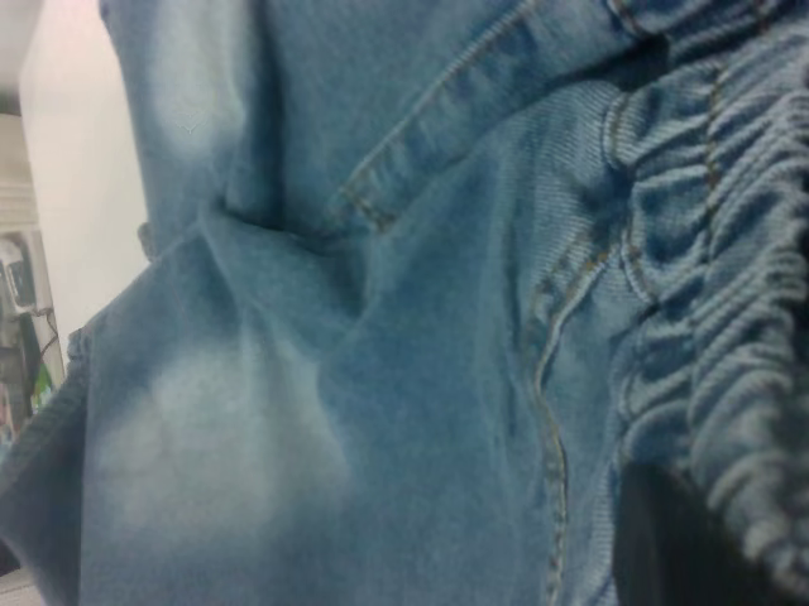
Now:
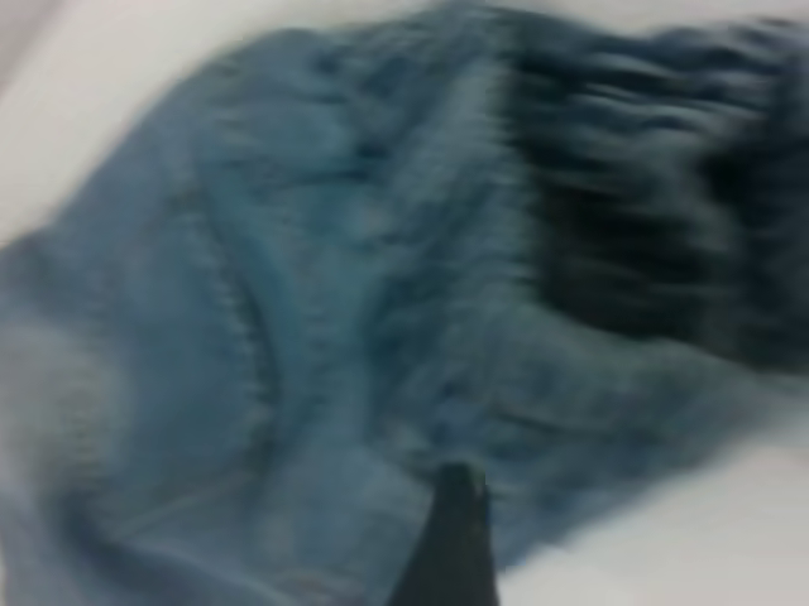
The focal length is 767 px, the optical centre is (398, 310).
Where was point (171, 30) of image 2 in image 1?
out of view
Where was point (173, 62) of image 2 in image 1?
out of view
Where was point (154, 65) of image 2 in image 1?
out of view
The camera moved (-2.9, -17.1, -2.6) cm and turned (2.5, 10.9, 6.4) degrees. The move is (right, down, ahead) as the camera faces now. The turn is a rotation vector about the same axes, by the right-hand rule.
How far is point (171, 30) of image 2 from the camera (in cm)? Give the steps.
Same point in image 1: out of view, so can't triangulate
Estimated depth ~ 33.4 cm
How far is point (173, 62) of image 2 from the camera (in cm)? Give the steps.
Same point in image 1: out of view, so can't triangulate
Estimated depth ~ 33.7 cm
